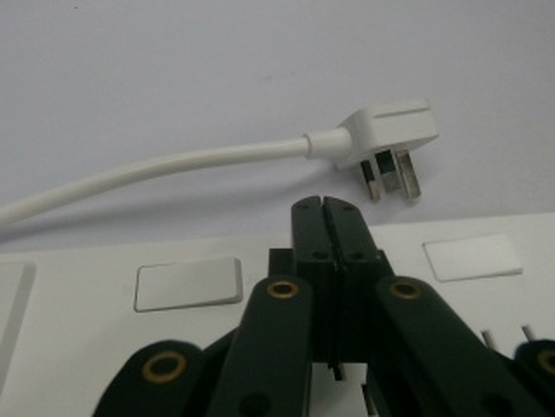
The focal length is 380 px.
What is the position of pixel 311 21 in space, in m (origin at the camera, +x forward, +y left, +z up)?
(0.248, -0.022, 0.123)

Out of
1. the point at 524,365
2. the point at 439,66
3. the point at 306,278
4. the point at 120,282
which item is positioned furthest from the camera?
the point at 439,66

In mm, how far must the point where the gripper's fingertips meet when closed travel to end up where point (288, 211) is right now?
44

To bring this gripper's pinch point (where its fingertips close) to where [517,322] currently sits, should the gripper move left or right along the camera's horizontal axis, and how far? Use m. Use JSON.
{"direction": "right", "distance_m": 0.058}

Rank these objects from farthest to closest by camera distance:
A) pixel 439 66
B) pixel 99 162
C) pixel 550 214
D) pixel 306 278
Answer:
1. pixel 439 66
2. pixel 99 162
3. pixel 550 214
4. pixel 306 278

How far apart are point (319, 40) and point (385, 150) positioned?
0.122 metres

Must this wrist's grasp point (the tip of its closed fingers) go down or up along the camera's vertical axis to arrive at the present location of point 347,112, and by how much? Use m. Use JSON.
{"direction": "up", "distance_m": 0.058}

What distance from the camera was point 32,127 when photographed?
0.583 ft

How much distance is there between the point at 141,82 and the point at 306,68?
9.1 centimetres

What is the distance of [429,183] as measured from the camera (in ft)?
0.555

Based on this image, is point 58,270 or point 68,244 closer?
point 58,270

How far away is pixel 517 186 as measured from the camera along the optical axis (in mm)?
171

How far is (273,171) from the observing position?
0.169 meters

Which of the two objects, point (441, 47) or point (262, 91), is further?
point (441, 47)

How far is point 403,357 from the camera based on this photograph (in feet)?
0.196

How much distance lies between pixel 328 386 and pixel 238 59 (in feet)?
0.619

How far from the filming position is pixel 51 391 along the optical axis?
91 millimetres

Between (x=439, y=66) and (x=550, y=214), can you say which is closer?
(x=550, y=214)

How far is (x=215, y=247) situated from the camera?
116mm

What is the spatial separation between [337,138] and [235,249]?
0.062 meters

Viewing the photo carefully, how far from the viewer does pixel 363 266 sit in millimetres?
76

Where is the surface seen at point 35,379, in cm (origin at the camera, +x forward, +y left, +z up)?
(9.2, 5.9, -4.2)

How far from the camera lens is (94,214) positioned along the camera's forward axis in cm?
15.1

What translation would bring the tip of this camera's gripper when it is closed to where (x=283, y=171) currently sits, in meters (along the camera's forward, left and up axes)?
(0.056, 0.008, 0.024)

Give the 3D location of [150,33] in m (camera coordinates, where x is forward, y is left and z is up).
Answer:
(0.230, 0.078, 0.106)

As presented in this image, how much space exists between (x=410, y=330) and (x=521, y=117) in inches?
7.54
